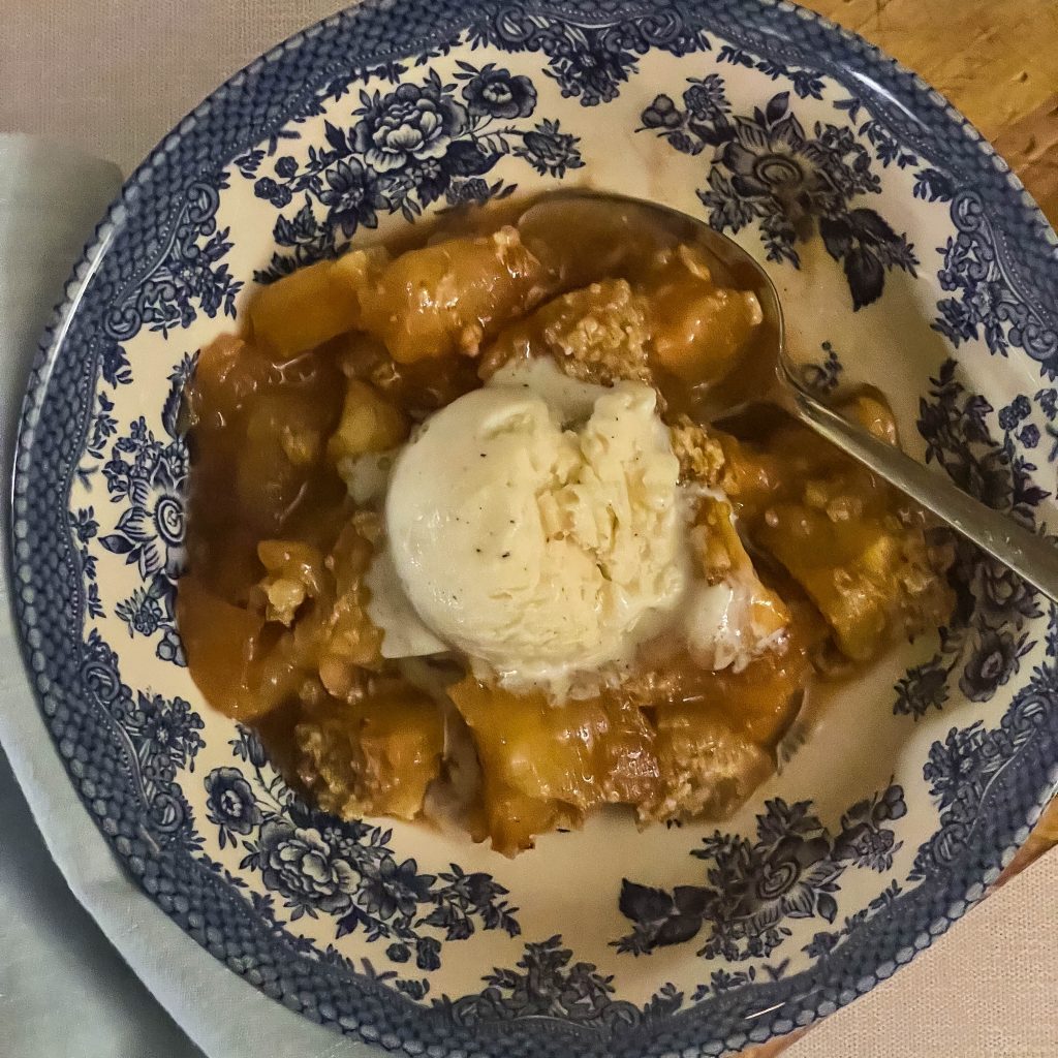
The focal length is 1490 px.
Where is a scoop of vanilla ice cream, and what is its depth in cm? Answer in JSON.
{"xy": [540, 531], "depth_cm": 27.4}
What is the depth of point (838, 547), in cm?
28.5
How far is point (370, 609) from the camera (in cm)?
28.8
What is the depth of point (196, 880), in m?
0.28
